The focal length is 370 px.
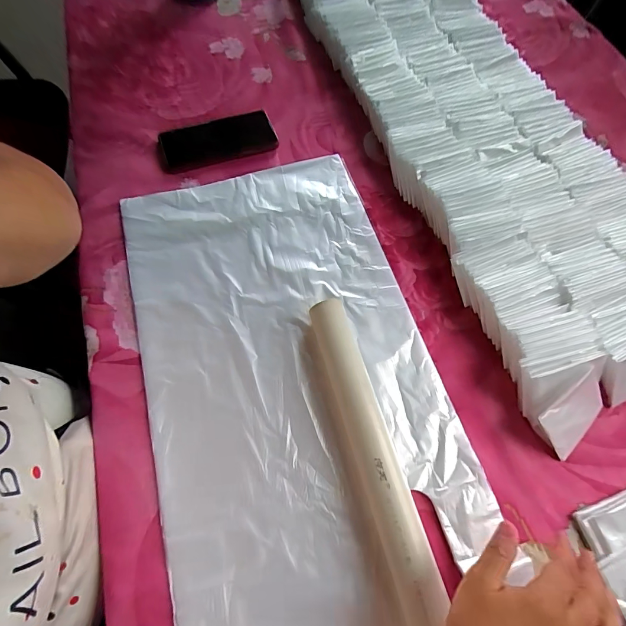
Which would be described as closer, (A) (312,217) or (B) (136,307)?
(B) (136,307)

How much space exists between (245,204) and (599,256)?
1.448 ft

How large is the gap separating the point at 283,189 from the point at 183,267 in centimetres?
17.3

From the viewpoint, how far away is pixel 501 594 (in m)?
0.26

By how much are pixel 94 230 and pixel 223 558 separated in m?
0.40

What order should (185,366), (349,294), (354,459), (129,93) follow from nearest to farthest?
(354,459) < (185,366) < (349,294) < (129,93)

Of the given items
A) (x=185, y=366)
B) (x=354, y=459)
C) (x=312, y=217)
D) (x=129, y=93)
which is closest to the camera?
(x=354, y=459)

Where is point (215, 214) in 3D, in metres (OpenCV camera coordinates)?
(-0.129, -0.131, 0.491)

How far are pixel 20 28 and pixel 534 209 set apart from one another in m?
1.07

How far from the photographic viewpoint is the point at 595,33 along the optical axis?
0.68m

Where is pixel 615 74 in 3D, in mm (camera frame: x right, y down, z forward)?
(514, -407, 633)

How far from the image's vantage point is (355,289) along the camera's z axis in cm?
46.2

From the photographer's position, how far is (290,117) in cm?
58.0

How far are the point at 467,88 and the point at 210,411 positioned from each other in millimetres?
569

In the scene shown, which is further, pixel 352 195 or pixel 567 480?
pixel 352 195

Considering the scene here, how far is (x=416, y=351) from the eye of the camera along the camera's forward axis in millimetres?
424

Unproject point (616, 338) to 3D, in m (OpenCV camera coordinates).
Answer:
(0.325, 0.027, 0.398)

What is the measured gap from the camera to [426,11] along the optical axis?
60.9 cm

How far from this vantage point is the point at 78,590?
32.8 centimetres

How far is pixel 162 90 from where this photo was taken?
563 mm

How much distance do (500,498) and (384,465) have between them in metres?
0.13

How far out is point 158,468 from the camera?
0.36 metres

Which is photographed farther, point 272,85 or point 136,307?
point 272,85
